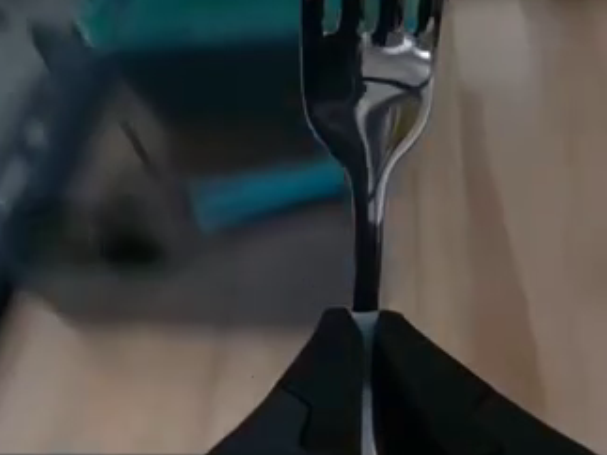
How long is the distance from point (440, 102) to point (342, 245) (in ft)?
0.382

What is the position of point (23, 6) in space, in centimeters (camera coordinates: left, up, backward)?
(108.0, 85.2, -238.0)

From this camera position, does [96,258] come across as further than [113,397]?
Yes

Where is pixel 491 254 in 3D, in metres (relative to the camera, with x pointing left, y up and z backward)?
(-0.091, -0.013, -0.293)

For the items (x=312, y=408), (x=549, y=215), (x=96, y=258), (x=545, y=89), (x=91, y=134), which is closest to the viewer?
(x=312, y=408)

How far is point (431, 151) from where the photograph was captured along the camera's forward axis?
13.49 inches

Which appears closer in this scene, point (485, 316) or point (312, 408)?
point (312, 408)

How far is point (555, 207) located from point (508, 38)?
140 millimetres

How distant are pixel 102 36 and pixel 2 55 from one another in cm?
214.0

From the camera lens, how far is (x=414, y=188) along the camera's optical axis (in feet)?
1.078

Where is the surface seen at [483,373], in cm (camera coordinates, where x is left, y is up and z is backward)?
(-7.8, -6.3, -25.8)

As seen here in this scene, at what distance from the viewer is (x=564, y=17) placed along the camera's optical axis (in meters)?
0.388

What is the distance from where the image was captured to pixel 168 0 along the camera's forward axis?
0.450m

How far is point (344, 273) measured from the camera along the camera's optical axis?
303 millimetres

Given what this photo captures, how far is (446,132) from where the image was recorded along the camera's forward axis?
34.9cm

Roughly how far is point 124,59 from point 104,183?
0.079 metres

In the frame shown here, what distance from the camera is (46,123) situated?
1.138 feet

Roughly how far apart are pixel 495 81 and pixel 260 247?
0.572 feet

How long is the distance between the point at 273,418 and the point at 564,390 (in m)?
0.216

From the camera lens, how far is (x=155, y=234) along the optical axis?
32.8cm

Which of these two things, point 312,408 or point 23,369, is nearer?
point 312,408

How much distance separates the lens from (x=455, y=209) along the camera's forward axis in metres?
0.314

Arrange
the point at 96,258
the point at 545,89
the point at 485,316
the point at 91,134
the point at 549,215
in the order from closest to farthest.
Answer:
the point at 485,316 < the point at 549,215 < the point at 96,258 < the point at 545,89 < the point at 91,134
